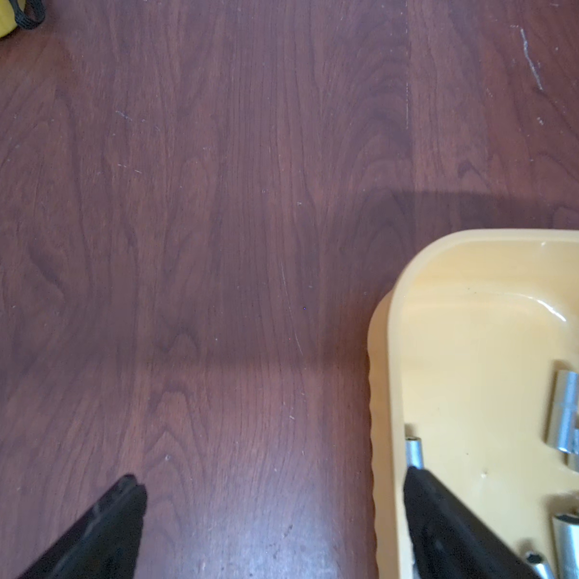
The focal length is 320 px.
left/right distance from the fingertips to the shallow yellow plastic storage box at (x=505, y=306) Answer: 15.3 cm right.
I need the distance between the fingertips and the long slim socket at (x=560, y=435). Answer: My estimate: 20.8 cm.
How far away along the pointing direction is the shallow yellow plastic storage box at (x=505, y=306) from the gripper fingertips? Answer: 12.9 cm ahead.
